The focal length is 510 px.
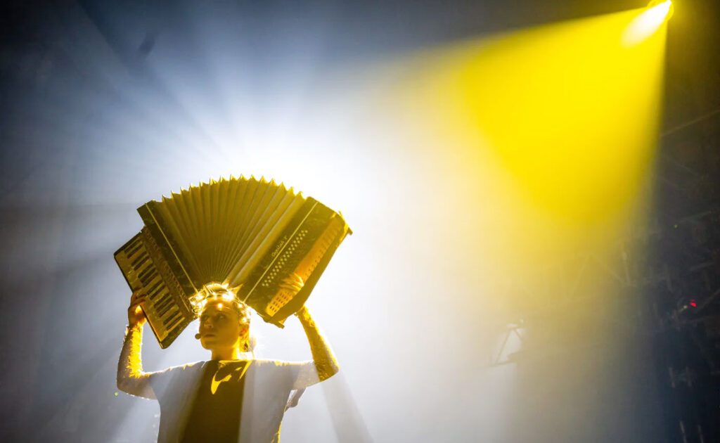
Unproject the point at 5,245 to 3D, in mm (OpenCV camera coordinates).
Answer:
(-3074, 211, 4426)

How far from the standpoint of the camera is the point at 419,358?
7910 millimetres

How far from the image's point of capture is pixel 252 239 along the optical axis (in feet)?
7.27

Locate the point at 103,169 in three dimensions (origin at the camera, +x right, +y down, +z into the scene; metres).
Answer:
(-2.68, -0.55, 5.32)

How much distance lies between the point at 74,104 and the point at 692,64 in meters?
6.84

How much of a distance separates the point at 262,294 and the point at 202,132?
14.2ft

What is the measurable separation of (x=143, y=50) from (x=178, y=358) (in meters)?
3.54

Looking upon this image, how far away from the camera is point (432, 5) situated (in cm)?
622

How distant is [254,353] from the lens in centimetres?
256

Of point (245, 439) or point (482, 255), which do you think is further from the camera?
point (482, 255)

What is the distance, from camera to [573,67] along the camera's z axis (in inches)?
245

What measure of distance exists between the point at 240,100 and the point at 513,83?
3380 mm

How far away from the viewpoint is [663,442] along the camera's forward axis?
19.2ft

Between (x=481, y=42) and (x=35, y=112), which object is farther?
(x=481, y=42)

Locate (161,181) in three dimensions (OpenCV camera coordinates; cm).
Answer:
(-224, -45, 575)

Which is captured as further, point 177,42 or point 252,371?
point 177,42

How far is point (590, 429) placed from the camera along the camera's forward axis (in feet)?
21.6

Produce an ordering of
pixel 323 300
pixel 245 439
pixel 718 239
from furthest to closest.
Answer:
pixel 323 300 → pixel 718 239 → pixel 245 439

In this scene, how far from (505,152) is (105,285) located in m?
5.19

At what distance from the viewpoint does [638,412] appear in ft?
20.2

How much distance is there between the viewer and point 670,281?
5.99 metres

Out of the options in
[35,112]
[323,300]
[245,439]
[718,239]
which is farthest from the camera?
[323,300]

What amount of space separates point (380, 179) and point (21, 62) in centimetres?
431
